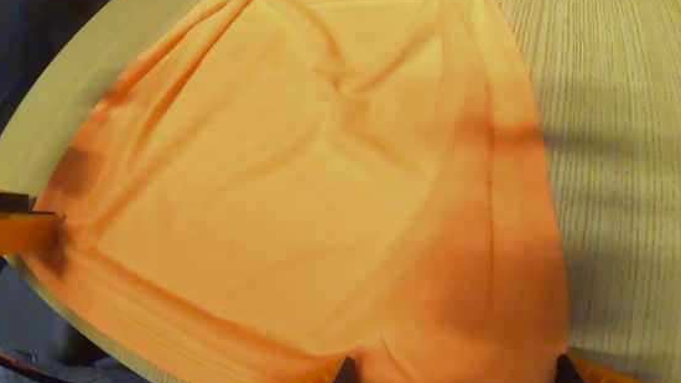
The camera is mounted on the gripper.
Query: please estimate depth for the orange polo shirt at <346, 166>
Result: 17.9 centimeters.
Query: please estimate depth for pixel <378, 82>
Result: 20.0 centimeters.
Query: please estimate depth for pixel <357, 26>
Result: 23.4 centimeters.
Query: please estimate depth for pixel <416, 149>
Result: 17.1 centimeters.
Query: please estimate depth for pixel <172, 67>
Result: 26.7 centimeters.
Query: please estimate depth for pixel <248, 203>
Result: 18.6 centimeters.
